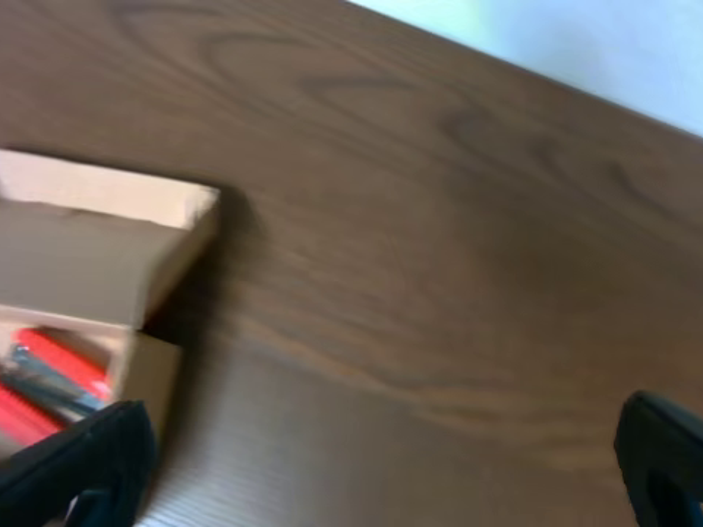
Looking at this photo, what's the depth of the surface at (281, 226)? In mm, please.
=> Its depth is about 416 mm.
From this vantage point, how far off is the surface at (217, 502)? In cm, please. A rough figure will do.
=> Roughly 36 cm from the viewpoint.
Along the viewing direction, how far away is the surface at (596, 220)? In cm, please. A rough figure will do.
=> It's 43 cm away.
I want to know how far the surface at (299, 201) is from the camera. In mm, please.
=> Depth: 423 mm.
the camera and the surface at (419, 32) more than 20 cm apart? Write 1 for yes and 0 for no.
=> 1
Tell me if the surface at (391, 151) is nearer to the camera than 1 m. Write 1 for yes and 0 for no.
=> 1
